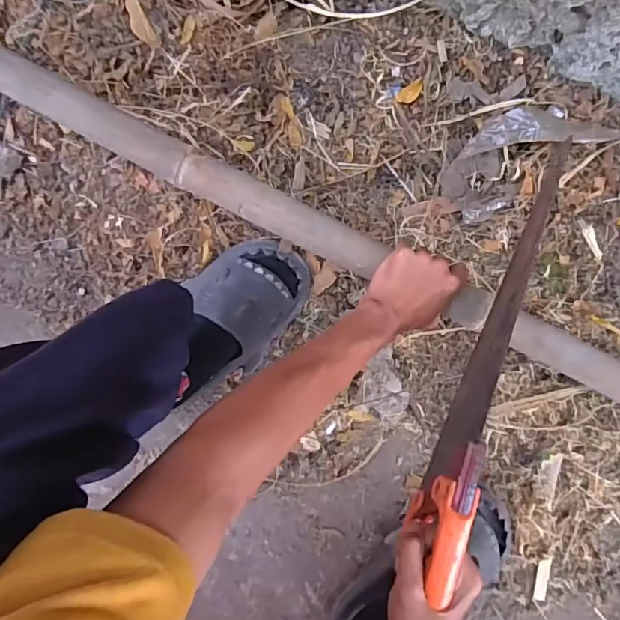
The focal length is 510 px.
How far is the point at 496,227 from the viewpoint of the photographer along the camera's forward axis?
2.142 ft

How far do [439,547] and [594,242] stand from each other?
42.9 cm

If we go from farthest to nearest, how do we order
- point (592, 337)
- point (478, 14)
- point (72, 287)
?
point (72, 287) → point (592, 337) → point (478, 14)

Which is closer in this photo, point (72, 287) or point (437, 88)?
point (437, 88)

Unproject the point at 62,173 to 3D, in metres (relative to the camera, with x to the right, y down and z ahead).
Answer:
(-0.339, -0.193, 0.724)

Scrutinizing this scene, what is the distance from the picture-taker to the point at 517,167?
0.63m

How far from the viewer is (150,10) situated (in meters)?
0.63

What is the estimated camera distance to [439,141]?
66.4 centimetres

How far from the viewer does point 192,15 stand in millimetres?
641

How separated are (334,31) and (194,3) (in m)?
0.19

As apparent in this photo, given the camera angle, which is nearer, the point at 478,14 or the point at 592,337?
the point at 478,14

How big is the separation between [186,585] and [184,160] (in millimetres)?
438

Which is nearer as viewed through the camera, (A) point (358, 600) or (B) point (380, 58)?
(B) point (380, 58)

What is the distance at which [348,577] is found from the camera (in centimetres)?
80.2

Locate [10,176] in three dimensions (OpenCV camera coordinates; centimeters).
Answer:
(-40.9, -18.8, 72.9)

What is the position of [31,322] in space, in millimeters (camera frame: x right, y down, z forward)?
(-387, 12, 769)

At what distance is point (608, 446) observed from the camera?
2.368ft

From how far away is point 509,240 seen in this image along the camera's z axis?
0.65 metres

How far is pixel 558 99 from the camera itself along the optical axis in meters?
0.61

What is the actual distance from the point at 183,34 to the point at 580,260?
60.9cm

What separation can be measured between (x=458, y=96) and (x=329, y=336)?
38.9cm

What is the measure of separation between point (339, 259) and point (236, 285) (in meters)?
0.16

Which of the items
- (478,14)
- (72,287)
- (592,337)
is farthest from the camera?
(72,287)
